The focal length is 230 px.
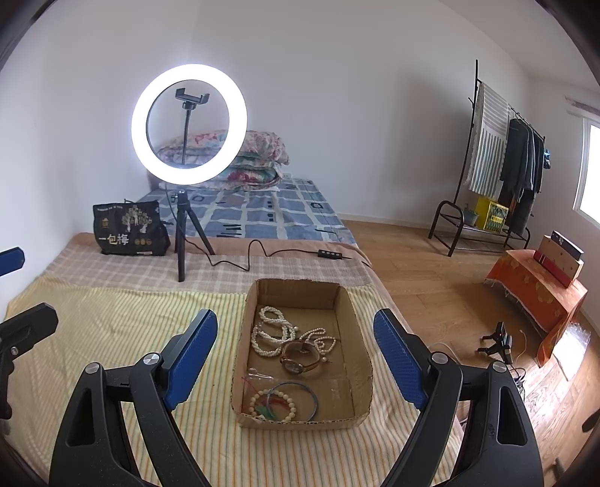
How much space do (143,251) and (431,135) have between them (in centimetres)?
207.8

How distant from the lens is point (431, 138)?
5.032 feet

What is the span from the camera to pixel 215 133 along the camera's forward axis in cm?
105.5

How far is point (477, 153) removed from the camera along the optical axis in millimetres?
1233

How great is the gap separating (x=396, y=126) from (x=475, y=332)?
1524mm

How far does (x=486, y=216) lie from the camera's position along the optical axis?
1.458 meters

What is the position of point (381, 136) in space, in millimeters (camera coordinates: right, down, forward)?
(661, -868, 1535)

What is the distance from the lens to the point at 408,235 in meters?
1.750

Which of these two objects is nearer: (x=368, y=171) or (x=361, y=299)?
(x=361, y=299)

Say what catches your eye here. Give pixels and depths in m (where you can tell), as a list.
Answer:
- brown watch [300,357]
- tripod [187,124]: 0.370 m
- yellow striped cloth [112,336]: 0.296 m
- black snack bag [129,228]: 0.497 m
- mattress [262,209]: 0.969 m
- shallow cardboard box [346,299]: 0.397 m

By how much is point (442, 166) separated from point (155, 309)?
2.202 m

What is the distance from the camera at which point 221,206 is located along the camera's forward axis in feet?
3.132

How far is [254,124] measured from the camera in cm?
144.2

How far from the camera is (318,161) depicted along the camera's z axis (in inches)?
63.71

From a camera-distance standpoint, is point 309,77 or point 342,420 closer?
point 342,420

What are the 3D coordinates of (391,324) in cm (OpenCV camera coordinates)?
(4.3, 3.4, 9.4)

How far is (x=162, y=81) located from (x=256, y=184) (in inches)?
35.38

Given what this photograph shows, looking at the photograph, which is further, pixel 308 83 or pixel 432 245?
pixel 432 245
